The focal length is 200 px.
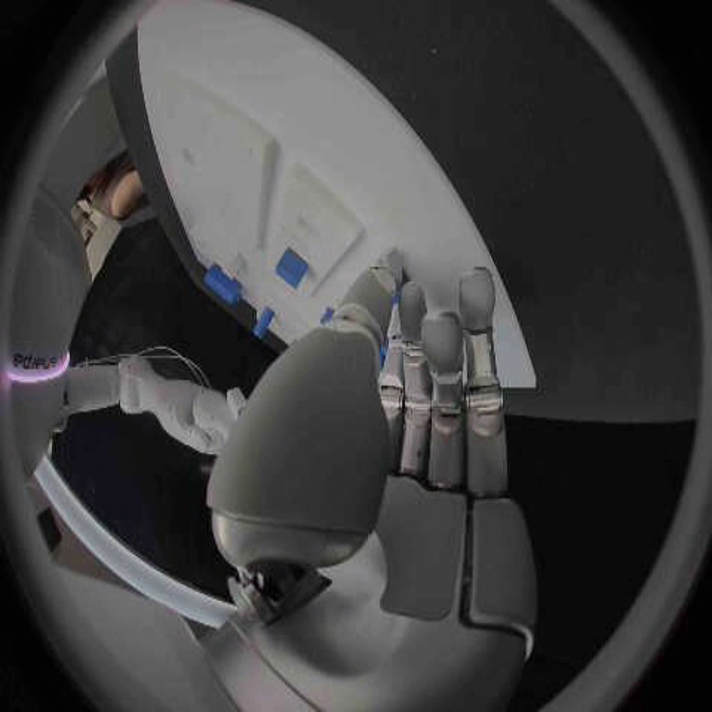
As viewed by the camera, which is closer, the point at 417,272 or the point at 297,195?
the point at 297,195

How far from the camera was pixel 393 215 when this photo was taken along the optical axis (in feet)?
0.32

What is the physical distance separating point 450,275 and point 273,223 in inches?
5.27

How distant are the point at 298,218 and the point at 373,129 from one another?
0.07 meters

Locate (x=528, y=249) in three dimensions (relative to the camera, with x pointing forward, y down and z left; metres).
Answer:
(0.075, -0.043, -0.086)

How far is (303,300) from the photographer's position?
0.23 meters

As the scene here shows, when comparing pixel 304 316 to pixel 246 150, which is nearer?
pixel 246 150

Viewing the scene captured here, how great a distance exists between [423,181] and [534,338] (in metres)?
0.11

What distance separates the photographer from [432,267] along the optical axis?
113 millimetres

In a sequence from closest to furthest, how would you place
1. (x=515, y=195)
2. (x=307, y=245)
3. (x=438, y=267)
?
(x=515, y=195) < (x=438, y=267) < (x=307, y=245)

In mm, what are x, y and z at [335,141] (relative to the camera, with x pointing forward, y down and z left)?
(76, -83, 11)

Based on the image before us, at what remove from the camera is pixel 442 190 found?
0.08 meters

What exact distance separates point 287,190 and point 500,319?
5.85 inches

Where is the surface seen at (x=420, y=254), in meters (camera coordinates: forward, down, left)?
(0.110, -0.048, -0.036)

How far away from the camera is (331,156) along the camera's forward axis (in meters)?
0.08

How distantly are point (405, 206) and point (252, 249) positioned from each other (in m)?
0.17

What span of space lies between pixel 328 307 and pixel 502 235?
0.17 metres

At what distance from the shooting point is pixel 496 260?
9.1 centimetres

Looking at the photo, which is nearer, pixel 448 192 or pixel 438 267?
pixel 448 192

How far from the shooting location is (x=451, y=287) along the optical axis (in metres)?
0.12

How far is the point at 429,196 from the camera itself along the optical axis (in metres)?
0.08

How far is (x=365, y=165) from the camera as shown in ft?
0.27

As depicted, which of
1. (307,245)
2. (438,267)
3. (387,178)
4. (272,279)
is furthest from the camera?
(272,279)
